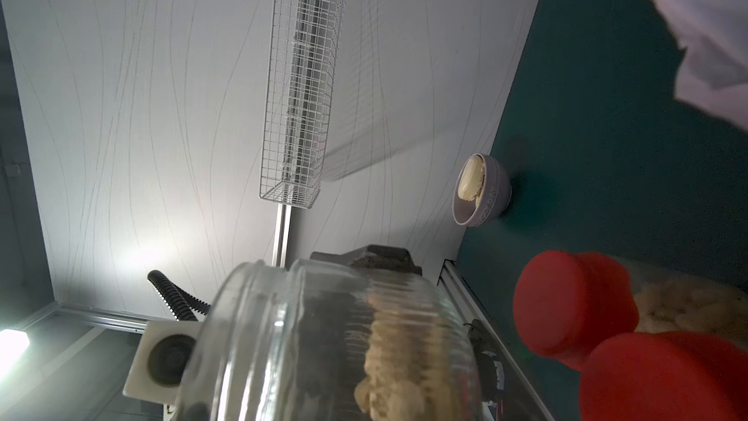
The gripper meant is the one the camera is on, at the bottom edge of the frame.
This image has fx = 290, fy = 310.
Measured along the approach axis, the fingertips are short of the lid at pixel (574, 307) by eight centimetres.
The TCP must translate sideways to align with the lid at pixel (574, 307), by twelve centimetres to the right.
